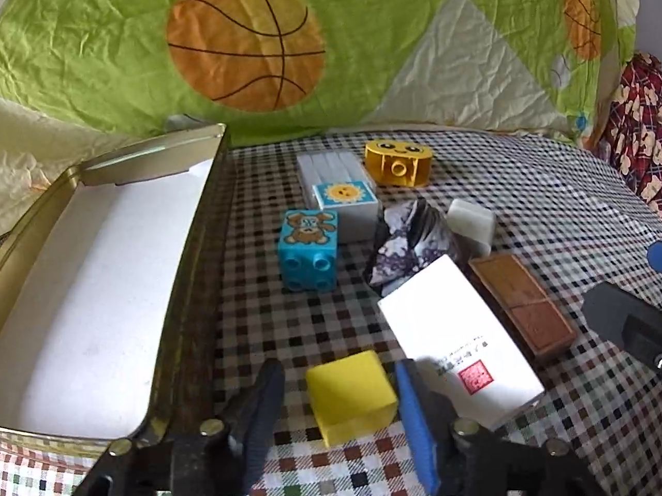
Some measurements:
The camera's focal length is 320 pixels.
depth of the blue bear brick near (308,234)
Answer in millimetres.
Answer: Estimated at 169 millimetres.
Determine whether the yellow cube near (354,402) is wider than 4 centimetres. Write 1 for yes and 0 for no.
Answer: 0
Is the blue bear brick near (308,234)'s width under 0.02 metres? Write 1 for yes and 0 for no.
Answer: 0
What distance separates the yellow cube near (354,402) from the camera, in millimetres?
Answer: Depth: 105 millimetres.
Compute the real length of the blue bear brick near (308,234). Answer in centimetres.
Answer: About 4.7 centimetres, I think.
